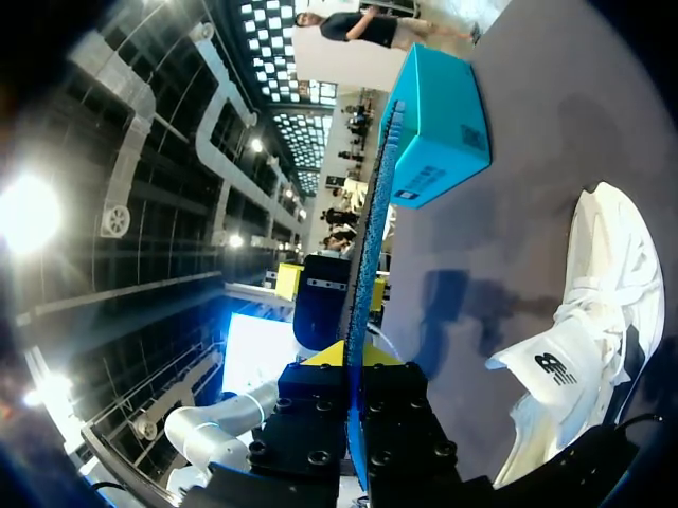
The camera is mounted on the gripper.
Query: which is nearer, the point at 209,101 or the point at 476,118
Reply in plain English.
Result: Looks like the point at 476,118.
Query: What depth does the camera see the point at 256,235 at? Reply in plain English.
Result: Roughly 7.70 meters.
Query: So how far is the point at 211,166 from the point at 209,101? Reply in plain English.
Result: approx 1.94 meters
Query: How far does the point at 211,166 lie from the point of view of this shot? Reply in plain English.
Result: It's 4.94 meters away.
